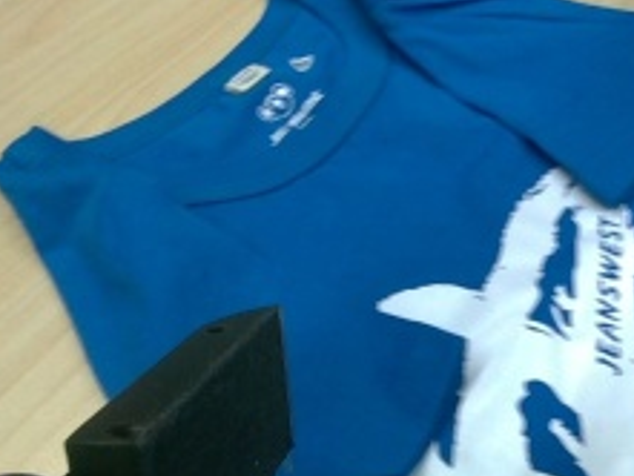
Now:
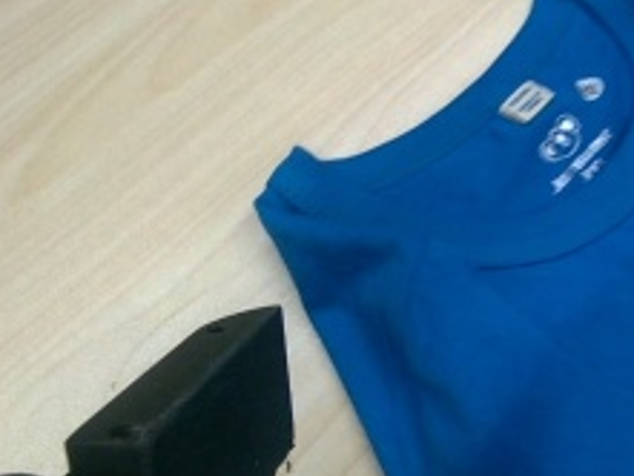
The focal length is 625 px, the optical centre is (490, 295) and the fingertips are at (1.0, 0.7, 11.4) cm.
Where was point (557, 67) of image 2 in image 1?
[280, 51]
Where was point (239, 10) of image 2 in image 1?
[11, 40]
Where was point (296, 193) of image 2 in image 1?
[30, 160]
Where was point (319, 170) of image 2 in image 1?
[62, 147]
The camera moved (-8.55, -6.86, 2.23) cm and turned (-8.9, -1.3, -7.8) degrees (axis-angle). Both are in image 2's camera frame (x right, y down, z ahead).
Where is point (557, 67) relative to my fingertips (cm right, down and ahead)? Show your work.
Same point in image 1: (280, 51)
Lens distortion: small
With the camera's turn undone = (280, 51) rotated by (8.9, 1.3, 7.8) degrees = (324, -95)
Parallax in x = 324 − 557 = -233 px
Pixels from centre = 324 − 490 = -166 px
Depth = (focal length × move right − pixels from centre × move ahead) / parallax = (625 × (-8.55) − (-166) × 2.23) / (-233) = (-5343.75 − (-370.18)) / (-233) = -4973.57 / (-233) = 21.3 cm
Right of the camera = (x − centre x) × depth / focal length = (557 − 490) × 21.3 / 625 = 2.3 cm
Down from the camera = (y − centre y) × depth / focal length = (67 − 295) × 21.3 / 625 = -7.8 cm
From the fingertips = (right, down, depth) − fingertips = (2.3, -7.8, 21.3) − (1.0, 0.7, 11.4) = (1.3, -8.5, 9.9) cm
Between the fingers? no
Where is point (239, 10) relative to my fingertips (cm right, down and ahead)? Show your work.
Same point in image 1: (11, 40)
Lens distortion: small
With the camera's turn undone = (11, 40) rotated by (8.9, 1.3, 7.8) degrees = (40, -145)
Parallax in x = 40 − 239 = -199 px
Pixels from centre = 40 − 490 = -450 px
Depth = (focal length × move right − pixels from centre × move ahead) / parallax = (625 × (-8.55) − (-450) × 2.23) / (-199) = (-5343.75 − (-1003.5)) / (-199) = -4340.25 / (-199) = 21.8 cm
Right of the camera ≈ -8.8 cm
Down from the camera ≈ -10.1 cm
From the fingertips = (right, down, depth) − fingertips = (-8.8, -10.1, 21.8) − (1.0, 0.7, 11.4) = (-9.8, -10.8, 10.4) cm
Between the fingers? no
